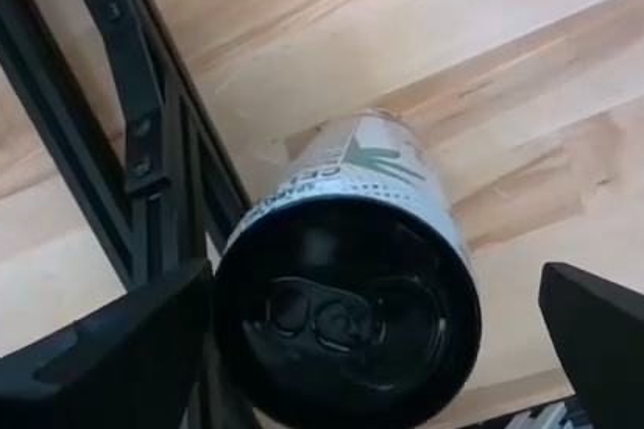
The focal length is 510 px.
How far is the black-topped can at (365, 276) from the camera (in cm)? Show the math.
Physical span ≈ 5.2 cm
Edges: (217, 333), (461, 241)
Apparent span = √((461 - 217)² + (333 - 241)²) = 261 px
Distance from the camera = focal length × physical span / apparent span = 510 × 5.2 / 261 = 10.2 cm
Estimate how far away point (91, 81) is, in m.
0.26
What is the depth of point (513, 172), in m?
0.24
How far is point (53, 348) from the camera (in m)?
0.07
